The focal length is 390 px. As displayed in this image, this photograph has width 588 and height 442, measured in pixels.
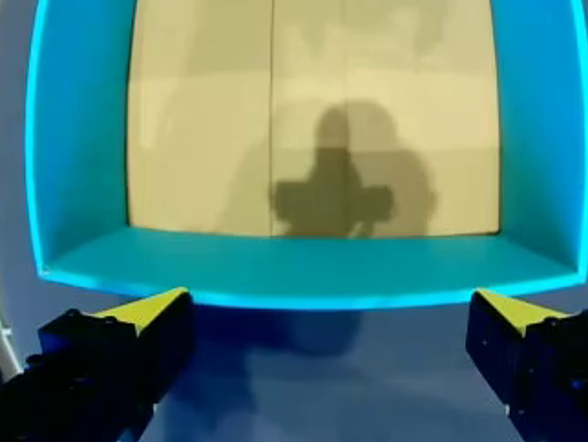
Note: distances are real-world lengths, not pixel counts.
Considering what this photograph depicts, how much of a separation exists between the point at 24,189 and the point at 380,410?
18.45 inches

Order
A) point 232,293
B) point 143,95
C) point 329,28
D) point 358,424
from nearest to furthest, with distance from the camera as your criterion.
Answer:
point 232,293
point 329,28
point 143,95
point 358,424

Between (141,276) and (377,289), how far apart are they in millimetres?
147

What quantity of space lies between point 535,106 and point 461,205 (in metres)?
0.12

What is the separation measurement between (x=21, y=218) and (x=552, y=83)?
54.9 centimetres

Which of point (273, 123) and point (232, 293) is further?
point (273, 123)

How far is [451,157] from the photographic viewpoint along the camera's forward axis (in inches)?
12.71

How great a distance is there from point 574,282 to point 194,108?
13.25 inches

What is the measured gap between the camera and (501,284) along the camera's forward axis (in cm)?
20.8

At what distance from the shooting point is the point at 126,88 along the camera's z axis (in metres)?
0.34

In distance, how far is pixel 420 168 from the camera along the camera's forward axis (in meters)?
0.33

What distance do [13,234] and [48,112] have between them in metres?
0.25

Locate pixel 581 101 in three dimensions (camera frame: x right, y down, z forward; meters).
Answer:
(0.177, -0.066, 0.181)

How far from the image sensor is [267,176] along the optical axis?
34.2 centimetres

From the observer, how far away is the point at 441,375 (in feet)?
1.21

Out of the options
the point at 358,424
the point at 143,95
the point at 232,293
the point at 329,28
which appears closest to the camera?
the point at 232,293

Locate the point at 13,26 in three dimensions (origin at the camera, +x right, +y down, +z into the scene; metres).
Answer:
(-0.362, -0.216, 0.343)

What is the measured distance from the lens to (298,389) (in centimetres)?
38.4

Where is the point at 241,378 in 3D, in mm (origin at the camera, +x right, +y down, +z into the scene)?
(-57, 170, 387)

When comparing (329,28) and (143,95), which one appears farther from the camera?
(143,95)

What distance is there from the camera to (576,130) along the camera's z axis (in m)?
0.19

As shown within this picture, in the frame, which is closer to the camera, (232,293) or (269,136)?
(232,293)

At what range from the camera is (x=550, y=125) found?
0.23 m
